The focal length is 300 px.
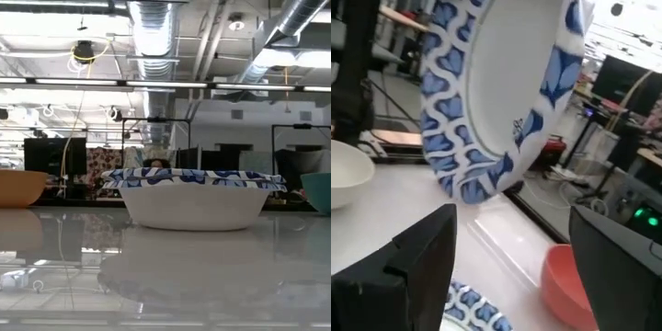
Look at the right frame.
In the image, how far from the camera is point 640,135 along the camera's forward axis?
2.95 meters

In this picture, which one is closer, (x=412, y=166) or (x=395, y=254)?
(x=395, y=254)

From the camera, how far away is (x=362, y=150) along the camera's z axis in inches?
25.46

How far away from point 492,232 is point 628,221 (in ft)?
7.78

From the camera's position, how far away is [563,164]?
3.75m

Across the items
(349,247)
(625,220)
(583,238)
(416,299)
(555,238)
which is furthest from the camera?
(625,220)

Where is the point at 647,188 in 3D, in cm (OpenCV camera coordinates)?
(138.0, 21.5, 274.8)

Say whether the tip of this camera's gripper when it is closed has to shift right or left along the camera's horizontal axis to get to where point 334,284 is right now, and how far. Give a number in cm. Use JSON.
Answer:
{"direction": "left", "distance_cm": 2.7}

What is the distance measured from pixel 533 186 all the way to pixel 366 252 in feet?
8.91

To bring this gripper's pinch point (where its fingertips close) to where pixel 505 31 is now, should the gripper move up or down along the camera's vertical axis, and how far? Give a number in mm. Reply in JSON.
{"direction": "up", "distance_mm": 124}

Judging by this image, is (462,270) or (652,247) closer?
(652,247)

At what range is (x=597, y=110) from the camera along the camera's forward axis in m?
3.23

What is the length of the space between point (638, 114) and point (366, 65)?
10.037 feet

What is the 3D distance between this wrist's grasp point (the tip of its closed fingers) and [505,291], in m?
0.45

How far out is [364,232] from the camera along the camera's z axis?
0.48m

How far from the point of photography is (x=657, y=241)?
2471mm

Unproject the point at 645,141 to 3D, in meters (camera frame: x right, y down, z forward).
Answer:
(1.459, -0.238, 2.942)

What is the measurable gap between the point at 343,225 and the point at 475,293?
0.25 m

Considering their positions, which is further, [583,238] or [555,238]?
[555,238]

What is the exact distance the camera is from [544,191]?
3.09 meters

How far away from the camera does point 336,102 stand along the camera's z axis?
21.32 inches

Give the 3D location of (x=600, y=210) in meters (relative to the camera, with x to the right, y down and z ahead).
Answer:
(1.058, 0.454, 3.048)

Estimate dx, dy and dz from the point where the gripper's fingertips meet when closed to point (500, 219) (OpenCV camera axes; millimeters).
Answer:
(3, 110, 602)

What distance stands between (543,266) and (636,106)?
2988mm

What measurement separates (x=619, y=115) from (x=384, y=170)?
287.3 centimetres

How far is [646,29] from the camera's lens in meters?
3.47

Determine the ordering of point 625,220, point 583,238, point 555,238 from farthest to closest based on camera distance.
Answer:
point 625,220, point 555,238, point 583,238
